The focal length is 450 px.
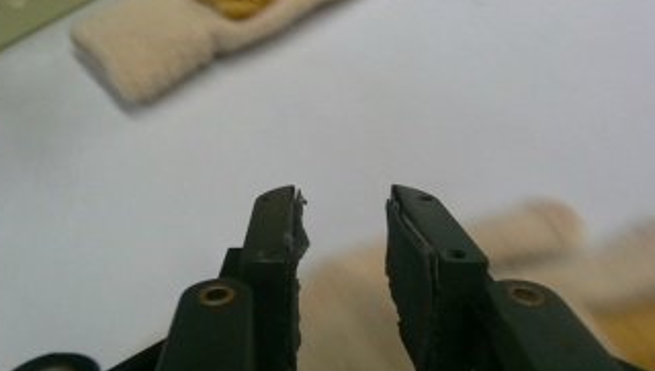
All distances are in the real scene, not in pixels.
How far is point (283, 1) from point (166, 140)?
0.303 ft

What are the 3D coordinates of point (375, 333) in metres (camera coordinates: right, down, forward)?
(0.016, 0.050, 0.150)

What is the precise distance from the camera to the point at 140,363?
66 millimetres

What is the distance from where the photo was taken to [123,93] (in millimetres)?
203

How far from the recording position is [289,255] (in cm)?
7.9

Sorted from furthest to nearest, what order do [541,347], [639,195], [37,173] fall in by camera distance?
[37,173] → [639,195] → [541,347]

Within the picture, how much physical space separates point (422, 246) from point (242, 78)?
16.3cm

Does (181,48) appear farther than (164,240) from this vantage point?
Yes

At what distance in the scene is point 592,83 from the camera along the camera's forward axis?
20.8 centimetres

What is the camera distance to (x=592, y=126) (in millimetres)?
194

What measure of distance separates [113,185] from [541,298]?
0.174 metres

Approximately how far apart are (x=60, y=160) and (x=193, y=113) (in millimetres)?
64

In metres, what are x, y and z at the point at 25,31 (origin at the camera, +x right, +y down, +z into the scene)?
(-0.173, -0.088, 0.248)

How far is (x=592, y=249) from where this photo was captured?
0.163 meters

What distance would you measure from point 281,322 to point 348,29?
19.1 centimetres

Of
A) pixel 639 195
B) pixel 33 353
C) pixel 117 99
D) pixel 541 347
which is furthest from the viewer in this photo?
pixel 117 99

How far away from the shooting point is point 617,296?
152 millimetres

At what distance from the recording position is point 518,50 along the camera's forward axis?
222 mm

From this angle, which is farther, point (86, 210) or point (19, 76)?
point (19, 76)

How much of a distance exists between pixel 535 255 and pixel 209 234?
122 millimetres

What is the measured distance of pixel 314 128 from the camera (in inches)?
7.90

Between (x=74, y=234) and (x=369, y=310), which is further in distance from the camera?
(x=74, y=234)

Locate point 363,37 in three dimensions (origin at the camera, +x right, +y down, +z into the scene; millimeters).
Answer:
(18, -76, 232)
